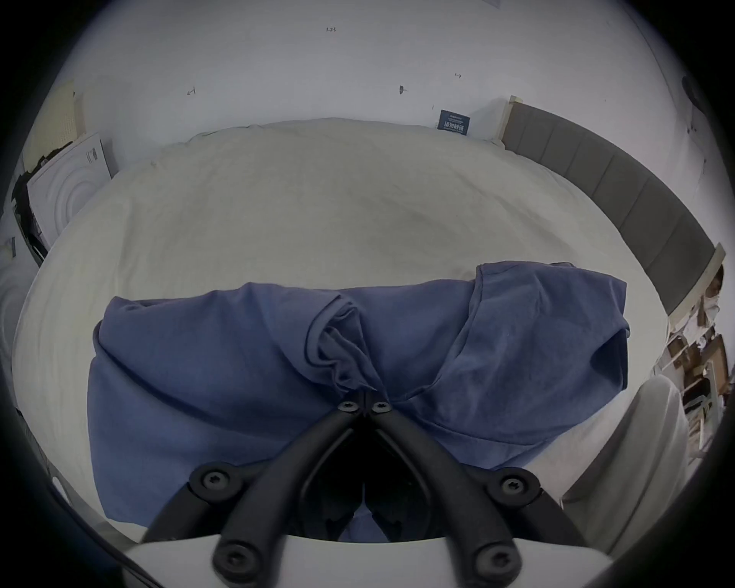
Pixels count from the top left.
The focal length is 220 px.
How far off is pixel (x=536, y=345) from whoever took this picture?
1) 11.6cm
2) 34.1cm
3) 16.7cm
4) 23.9cm

1

Is pixel (x=415, y=172) further away from the camera than pixel (x=317, y=301)?
1) Yes
2) No

1

Is pixel (x=437, y=226) farther from the camera than pixel (x=534, y=423)?
1) No
2) Yes

2

